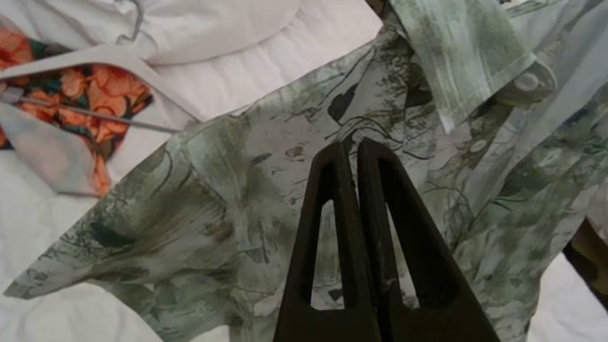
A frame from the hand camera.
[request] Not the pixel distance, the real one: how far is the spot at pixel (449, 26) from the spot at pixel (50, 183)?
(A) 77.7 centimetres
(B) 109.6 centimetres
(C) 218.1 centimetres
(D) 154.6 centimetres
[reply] A
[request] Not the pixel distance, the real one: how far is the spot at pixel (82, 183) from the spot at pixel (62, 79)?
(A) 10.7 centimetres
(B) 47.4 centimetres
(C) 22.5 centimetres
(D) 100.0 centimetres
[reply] C
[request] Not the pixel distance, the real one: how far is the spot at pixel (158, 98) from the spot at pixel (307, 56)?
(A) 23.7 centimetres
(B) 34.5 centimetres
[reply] B
